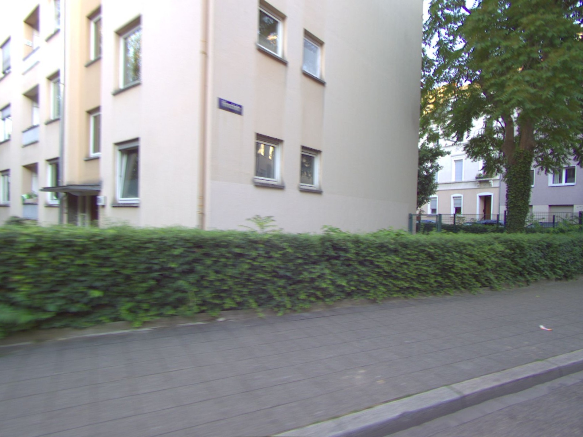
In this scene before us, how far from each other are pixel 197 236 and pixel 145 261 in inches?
27.3

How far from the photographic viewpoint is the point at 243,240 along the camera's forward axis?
195 inches

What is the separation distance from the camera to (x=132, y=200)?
8.67 m

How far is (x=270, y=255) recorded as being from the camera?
16.8ft

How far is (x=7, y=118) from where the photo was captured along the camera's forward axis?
16032 millimetres

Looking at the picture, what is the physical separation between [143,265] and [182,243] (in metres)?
0.53

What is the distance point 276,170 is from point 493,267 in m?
5.17

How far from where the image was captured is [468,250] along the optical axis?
23.9 feet

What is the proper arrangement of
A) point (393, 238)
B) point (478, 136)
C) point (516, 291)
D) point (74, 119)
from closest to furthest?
1. point (393, 238)
2. point (516, 291)
3. point (74, 119)
4. point (478, 136)

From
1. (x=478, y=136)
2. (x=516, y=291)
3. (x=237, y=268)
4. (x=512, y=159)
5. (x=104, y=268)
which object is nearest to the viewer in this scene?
(x=104, y=268)

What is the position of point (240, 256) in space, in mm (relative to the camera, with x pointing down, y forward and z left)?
(505, 4918, 713)

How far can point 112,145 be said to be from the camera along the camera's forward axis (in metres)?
9.11

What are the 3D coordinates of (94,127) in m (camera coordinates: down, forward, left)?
(-2.89, 11.60, 6.53)

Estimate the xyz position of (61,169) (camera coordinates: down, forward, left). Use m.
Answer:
(-1.52, 11.16, 7.36)

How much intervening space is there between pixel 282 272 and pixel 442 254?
3.30 metres

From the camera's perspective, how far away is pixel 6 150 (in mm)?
15204

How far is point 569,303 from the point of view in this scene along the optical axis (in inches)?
244

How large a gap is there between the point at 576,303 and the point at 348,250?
13.1 ft

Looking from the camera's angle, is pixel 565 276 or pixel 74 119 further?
pixel 74 119

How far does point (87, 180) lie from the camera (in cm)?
1060

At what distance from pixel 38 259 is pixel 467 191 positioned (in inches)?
1447

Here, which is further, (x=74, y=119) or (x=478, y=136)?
(x=478, y=136)

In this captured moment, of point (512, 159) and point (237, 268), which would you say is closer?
point (237, 268)
